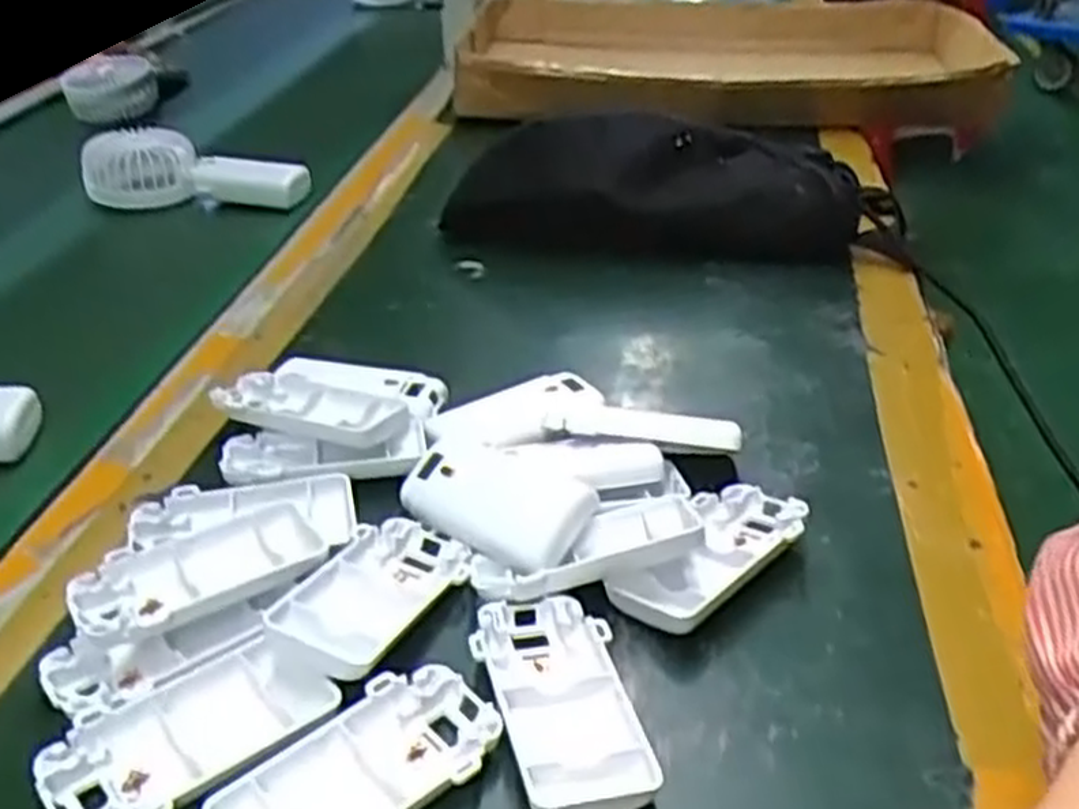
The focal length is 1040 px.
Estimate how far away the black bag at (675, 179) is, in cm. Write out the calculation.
Opposite edges: (454, 187), (860, 206)
Physical size ≈ 27.7 cm
Apparent size = √((860 - 454)² + (206 - 187)²) = 406 px
Distance = focal length · physical size / apparent size = 1040 · 27.7 / 406 = 71.0 cm
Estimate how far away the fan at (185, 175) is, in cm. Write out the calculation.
Opposite edges: (80, 168), (308, 168)
Physical size ≈ 18.8 cm
Apparent size = 308 - 80 = 228 px
Distance = focal length · physical size / apparent size = 1040 · 18.8 / 228 = 85.8 cm
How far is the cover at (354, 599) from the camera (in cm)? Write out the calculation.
Opposite edges: (302, 655), (432, 531)
Physical size ≈ 7.1 cm
Apparent size = √((432 - 302)² + (655 - 531)²) = 180 px
Distance = focal length · physical size / apparent size = 1040 · 7.1 / 180 = 41.0 cm
